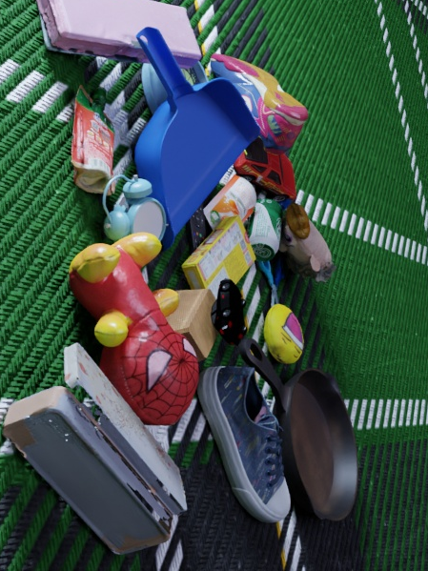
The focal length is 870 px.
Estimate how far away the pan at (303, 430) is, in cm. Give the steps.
Endpoints: (255, 341), (317, 517)
Real span ~ 27.9 cm
Span in the image = sqrt((317 - 255)**2 + (517 - 341)**2) = 187 px
Distance = focal length * real span / span in the image = 870 * 27.9 / 187 = 129.8 cm
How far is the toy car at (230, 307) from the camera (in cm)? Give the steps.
Endpoints: (226, 278), (232, 345)
Real span ~ 8.4 cm
Span in the image = sqrt((232 - 226)**2 + (345 - 278)**2) = 67 px
Distance = focal length * real span / span in the image = 870 * 8.4 / 67 = 109.1 cm
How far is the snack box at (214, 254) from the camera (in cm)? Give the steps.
Endpoints: (245, 228), (190, 287)
Real span ~ 11.3 cm
Span in the image = sqrt((245 - 190)**2 + (287 - 228)**2) = 81 px
Distance = focal length * real span / span in the image = 870 * 11.3 / 81 = 121.4 cm
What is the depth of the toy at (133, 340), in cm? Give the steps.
Endpoints: (108, 243), (169, 426)
Real span ~ 21.5 cm
Span in the image = sqrt((169 - 108)**2 + (426 - 243)**2) = 193 px
Distance = focal length * real span / span in the image = 870 * 21.5 / 193 = 96.9 cm
